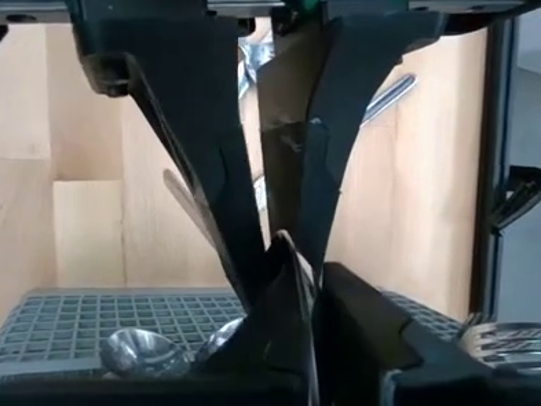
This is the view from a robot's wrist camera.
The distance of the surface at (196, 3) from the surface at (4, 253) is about 0.284 m.
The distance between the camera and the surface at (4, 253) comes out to 0.303 m.
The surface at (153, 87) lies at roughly 0.091 m from the camera.
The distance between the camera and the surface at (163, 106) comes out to 0.094 m.
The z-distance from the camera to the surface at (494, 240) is 0.433 m.
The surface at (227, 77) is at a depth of 0.094 m.
